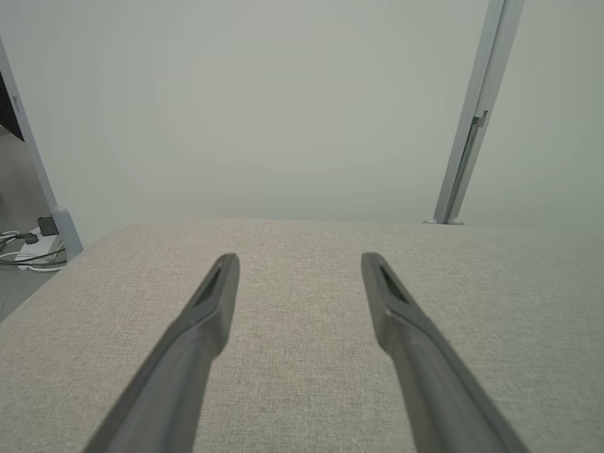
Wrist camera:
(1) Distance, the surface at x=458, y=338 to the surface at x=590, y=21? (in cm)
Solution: 74.6 centimeters.
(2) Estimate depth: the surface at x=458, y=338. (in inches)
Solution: 10.3 inches.
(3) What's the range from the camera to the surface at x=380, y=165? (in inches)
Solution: 28.8 inches.
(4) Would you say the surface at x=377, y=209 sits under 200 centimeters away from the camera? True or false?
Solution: True.
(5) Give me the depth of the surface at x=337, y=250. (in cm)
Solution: 39.5 centimeters.
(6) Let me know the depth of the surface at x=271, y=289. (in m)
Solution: 0.319 meters.
